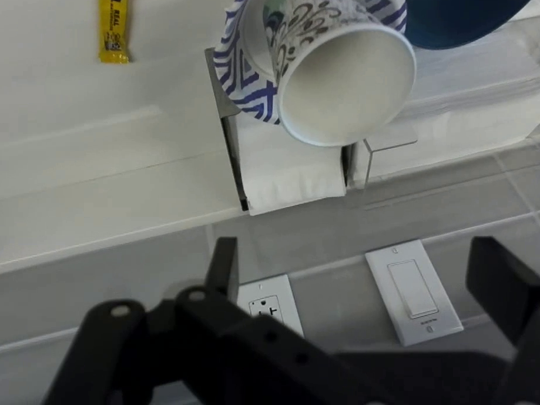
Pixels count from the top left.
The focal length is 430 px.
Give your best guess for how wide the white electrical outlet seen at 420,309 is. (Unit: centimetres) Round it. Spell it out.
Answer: Seven centimetres
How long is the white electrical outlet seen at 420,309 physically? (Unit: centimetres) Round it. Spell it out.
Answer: Twelve centimetres
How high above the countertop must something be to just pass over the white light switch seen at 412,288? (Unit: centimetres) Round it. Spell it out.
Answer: Twenty-eight centimetres
